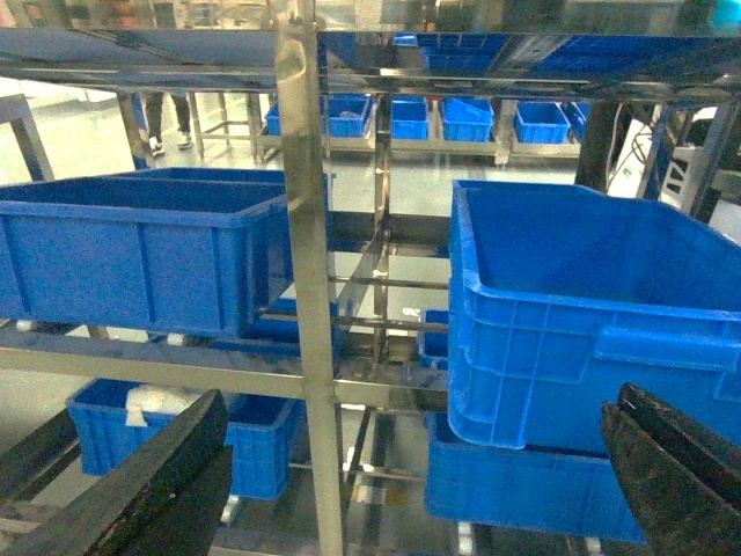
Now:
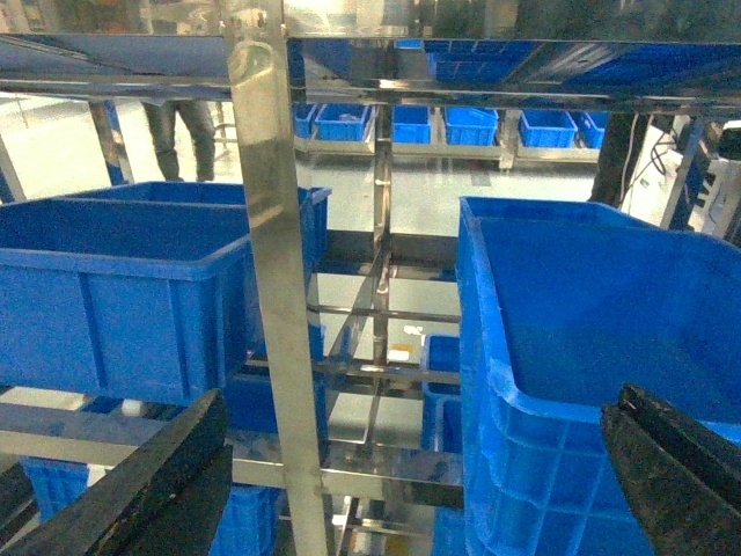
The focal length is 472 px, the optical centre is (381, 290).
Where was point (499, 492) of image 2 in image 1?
[470, 368]
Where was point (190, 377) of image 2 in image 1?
[225, 312]
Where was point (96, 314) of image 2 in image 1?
[149, 259]
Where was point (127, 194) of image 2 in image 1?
[156, 175]
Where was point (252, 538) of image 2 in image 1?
[270, 470]
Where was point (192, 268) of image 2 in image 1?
[230, 218]
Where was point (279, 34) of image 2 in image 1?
[311, 29]
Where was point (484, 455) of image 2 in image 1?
[461, 347]
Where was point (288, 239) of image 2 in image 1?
[314, 182]
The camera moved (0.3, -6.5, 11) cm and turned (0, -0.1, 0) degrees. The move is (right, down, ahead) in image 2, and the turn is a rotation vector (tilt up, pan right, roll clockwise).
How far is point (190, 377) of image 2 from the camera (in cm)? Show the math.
Match in image 1: (225, 312)
Lens distortion: small
Corrected for the turn = (225, 312) rotated by (0, 0.1, 0) degrees = (226, 312)
Parallax in y = 312 - 377 = -65 px
Pixels from centre = 312 - 290 = 22 px
Depth = (focal length * move down - pixels from centre * move ahead) / parallax = (472 * (-6.5) - 22 * 11) / (-65) = (-3068 - 242) / (-65) = -3310 / (-65) = 50.9 cm
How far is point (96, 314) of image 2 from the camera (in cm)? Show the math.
Match in image 1: (149, 259)
Lens distortion: small
Corrected for the turn = (149, 259) rotated by (0, 0.1, 0) degrees = (150, 259)
Parallax in y = 259 - 314 = -55 px
Pixels from centre = 259 - 290 = -31 px
Depth = (focal length * move down - pixels from centre * move ahead) / parallax = (472 * (-6.5) - (-31) * 11) / (-55) = (-3068 - (-341)) / (-55) = -2727 / (-55) = 49.6 cm
